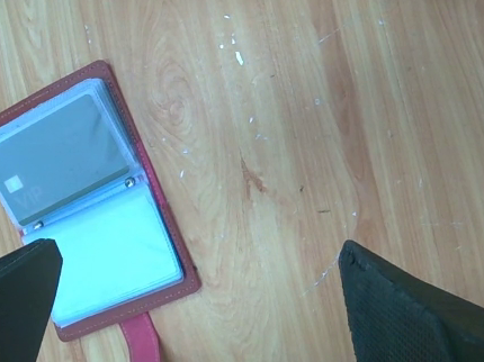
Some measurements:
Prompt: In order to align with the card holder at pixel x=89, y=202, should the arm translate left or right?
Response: Left.

